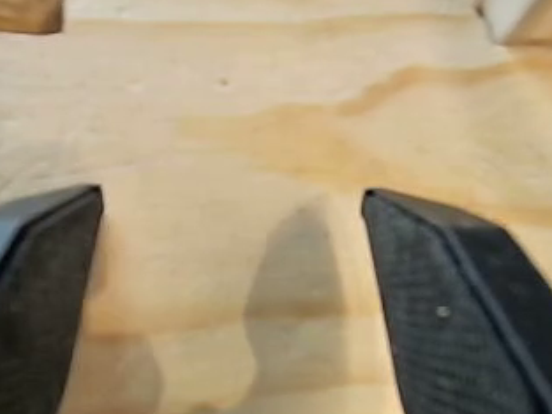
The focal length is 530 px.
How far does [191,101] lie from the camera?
115 millimetres

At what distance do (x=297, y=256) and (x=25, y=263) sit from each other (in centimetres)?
5.8

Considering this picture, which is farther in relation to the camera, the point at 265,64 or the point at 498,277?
the point at 265,64

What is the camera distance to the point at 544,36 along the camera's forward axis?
0.147 metres

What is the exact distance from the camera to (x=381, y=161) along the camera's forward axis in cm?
12.4

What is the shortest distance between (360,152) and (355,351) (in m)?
0.044

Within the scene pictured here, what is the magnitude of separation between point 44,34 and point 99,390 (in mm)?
76

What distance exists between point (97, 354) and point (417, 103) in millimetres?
92

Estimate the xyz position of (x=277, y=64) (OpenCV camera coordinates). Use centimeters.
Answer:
(0.0, -3.4, 12.5)

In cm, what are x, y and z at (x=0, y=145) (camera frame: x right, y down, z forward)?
(-5.3, -1.2, 9.8)

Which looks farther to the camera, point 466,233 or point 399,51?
point 399,51

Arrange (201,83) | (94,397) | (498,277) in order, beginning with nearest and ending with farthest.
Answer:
(498,277) < (94,397) < (201,83)

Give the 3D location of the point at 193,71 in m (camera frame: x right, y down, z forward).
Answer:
(-0.019, -0.031, 0.118)

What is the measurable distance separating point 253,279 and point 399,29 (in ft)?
0.256

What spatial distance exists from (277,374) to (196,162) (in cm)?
4.5

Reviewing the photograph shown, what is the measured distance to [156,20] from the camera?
12.0 cm

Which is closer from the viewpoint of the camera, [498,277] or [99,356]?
[498,277]

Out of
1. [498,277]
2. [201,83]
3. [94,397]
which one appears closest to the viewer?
[498,277]

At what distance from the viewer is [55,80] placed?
107 mm

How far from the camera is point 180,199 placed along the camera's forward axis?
4.22 inches

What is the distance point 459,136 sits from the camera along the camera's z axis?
0.133 metres

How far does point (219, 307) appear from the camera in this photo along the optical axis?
10.3 cm

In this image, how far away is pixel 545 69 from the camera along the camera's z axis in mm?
149
